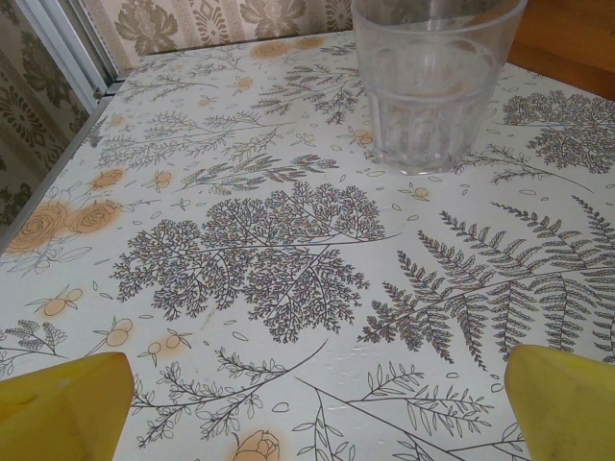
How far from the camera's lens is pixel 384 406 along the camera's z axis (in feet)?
0.491

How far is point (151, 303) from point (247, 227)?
0.067 m

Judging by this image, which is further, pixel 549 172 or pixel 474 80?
pixel 549 172

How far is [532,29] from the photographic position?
304mm

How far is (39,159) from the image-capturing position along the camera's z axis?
14.47 inches

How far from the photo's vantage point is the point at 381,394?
6.01 inches

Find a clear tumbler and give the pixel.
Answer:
(432, 81)

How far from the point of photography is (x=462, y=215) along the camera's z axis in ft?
0.683

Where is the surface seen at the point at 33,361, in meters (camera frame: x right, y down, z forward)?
(-0.138, 0.065, 0.184)

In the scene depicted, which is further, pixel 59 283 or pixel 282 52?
pixel 282 52

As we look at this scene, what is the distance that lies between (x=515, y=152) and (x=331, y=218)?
127 mm

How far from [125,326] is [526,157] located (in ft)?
0.825

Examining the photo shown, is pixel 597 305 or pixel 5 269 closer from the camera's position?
pixel 597 305

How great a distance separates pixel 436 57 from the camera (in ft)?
0.561

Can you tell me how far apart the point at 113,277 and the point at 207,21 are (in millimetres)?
319

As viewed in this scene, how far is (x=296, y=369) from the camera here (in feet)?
0.539

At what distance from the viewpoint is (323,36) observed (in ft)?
1.272

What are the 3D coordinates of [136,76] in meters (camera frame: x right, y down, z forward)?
(-0.181, -0.161, 0.386)
